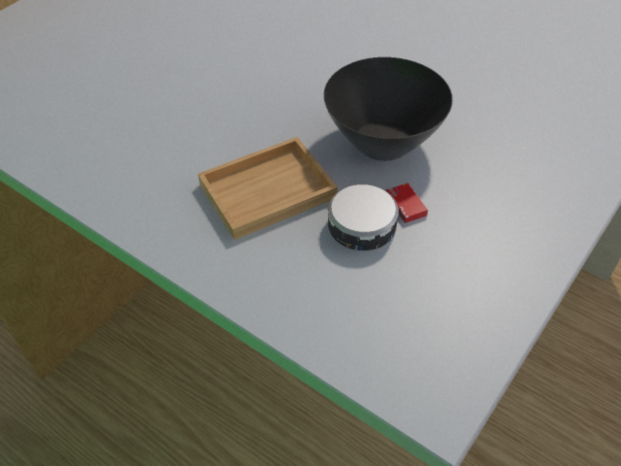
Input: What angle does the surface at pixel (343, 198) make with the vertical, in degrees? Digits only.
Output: 90
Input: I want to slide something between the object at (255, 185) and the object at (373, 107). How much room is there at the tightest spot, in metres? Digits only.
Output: 0.048
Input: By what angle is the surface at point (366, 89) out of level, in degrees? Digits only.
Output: 60
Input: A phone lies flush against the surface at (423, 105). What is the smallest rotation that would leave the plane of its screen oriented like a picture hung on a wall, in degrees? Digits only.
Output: 31
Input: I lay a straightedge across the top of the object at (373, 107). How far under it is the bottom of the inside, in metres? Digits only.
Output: 0.077
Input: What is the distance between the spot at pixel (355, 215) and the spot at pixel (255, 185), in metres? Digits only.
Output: 0.151
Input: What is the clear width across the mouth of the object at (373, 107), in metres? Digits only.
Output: 0.165
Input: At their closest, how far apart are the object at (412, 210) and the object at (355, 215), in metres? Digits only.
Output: 0.008
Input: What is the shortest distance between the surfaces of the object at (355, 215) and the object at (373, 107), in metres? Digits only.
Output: 0.050
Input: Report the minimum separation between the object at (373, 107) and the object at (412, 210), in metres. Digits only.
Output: 0.039
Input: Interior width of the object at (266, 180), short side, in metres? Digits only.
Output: 0.097
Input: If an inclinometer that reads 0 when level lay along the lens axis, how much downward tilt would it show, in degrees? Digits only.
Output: 49
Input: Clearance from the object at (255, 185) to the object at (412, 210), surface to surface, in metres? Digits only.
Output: 0.062
